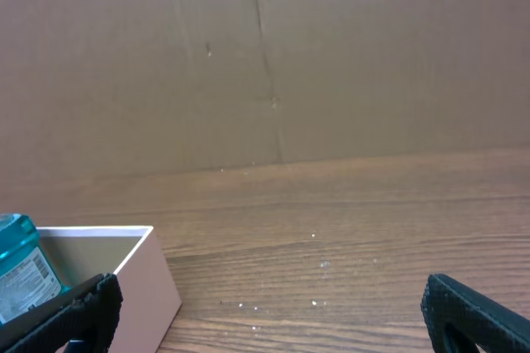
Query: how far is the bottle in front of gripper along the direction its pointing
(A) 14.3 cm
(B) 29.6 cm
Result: (A) 14.3 cm
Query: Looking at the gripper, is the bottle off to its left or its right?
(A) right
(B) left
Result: (B) left
